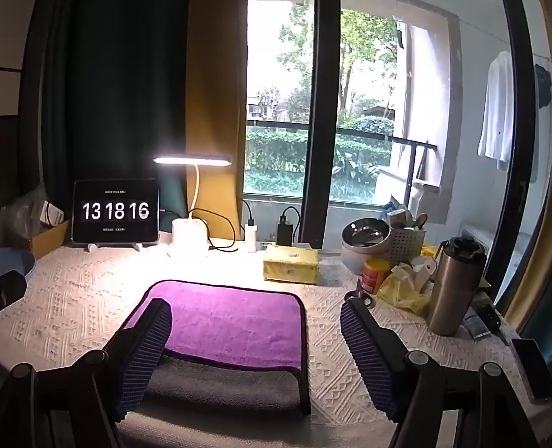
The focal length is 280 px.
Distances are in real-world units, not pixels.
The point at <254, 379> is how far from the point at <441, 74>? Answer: They're about 2772 mm apart.
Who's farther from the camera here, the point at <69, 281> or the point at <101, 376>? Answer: The point at <69, 281> is the farther one.
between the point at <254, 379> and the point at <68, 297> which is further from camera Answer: The point at <68, 297> is the more distant one.
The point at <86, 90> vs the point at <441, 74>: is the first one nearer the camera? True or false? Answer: True
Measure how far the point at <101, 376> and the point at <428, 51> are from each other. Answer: Roughly 3102 mm in a straight line.
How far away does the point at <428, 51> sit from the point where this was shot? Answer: Close to 2074 mm.
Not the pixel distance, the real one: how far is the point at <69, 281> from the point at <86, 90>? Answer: About 535 mm, straight-line.
